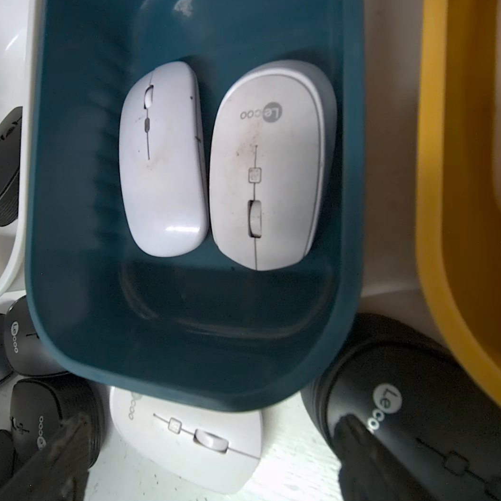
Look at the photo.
direct distance the teal bin at (189, 329)–the white mouse at (161, 146): 9.9 cm
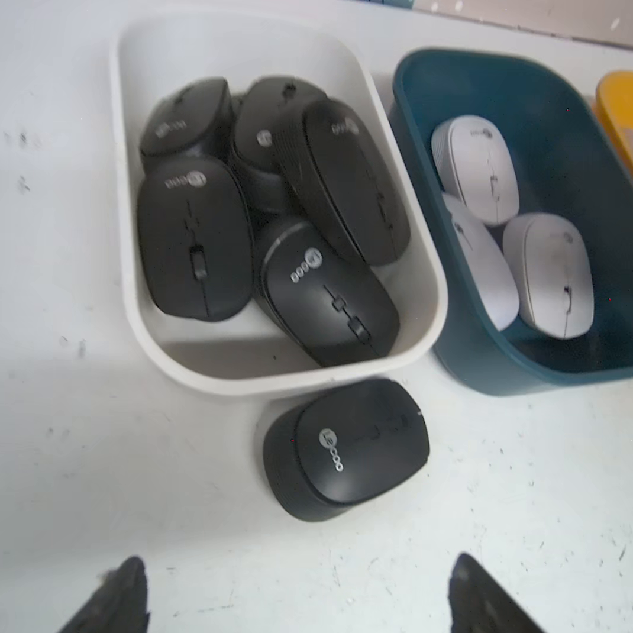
direct distance the smooth white plastic tub at (241, 38)–the black mouse at (348, 445): 26.8 cm
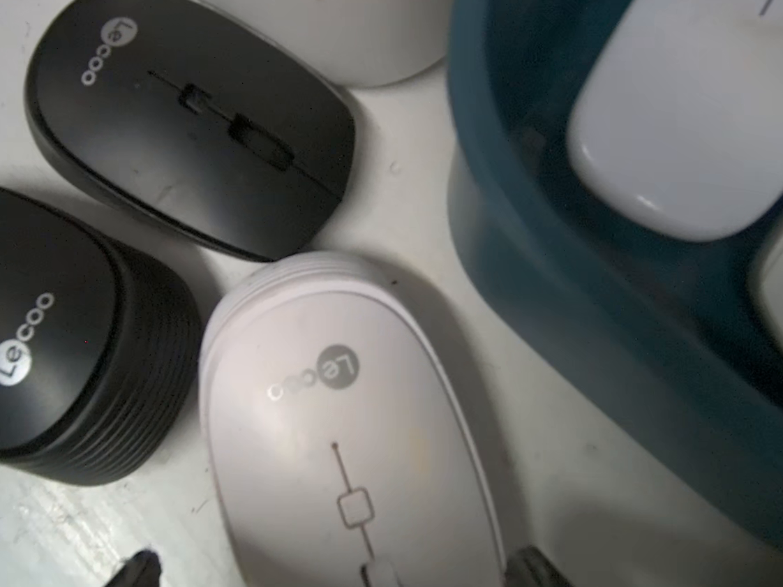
direct distance the white mouse at (358, 512)–the black mouse at (181, 120): 9.6 cm
